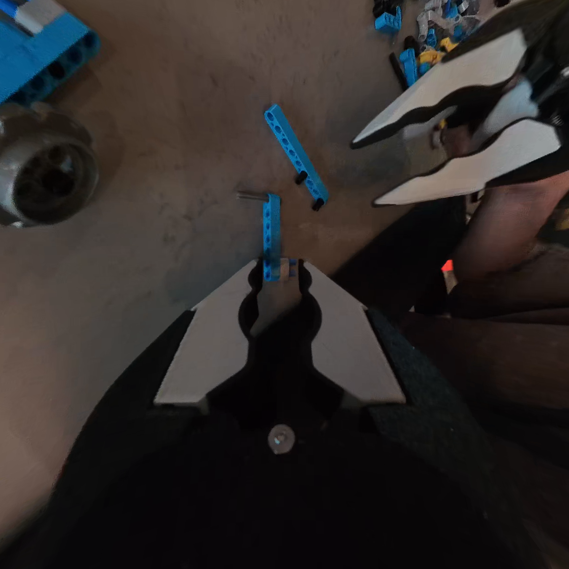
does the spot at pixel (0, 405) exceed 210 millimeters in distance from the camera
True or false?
false
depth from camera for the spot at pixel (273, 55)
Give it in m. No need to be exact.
Its depth is about 0.14 meters.
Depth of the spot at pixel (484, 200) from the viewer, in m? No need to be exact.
The spot at pixel (484, 200) sits about 0.31 meters away.
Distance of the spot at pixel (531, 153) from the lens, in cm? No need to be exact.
14 centimeters from the camera.
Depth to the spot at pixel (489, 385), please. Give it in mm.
The depth is 247 millimeters.
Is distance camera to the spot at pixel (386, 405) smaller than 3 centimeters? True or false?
false
